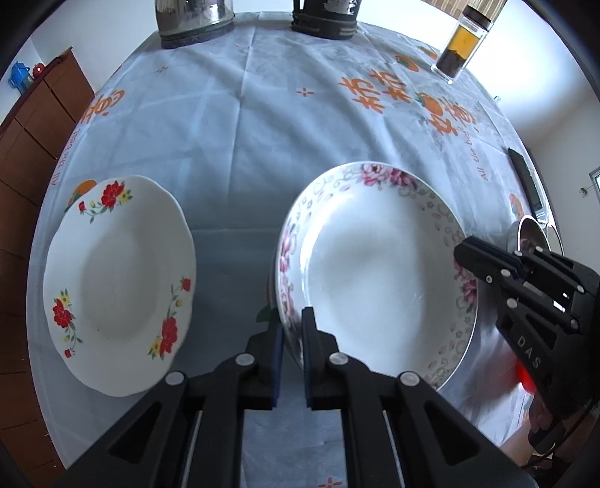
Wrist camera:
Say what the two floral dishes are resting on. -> They are resting on a table covered with a pale blue cloth.
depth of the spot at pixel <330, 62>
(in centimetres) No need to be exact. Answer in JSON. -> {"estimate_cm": 25}
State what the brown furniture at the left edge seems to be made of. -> It seems to be made of wood.
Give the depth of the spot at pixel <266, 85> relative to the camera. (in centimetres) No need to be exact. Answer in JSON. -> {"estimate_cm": 23}
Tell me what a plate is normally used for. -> A plate is normally used for serving and eating food.
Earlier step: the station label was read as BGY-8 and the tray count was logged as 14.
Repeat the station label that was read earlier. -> BGY-8
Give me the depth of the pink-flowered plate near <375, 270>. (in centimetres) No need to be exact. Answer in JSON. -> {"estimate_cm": 16}
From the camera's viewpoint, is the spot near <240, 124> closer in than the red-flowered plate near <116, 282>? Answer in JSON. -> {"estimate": false}
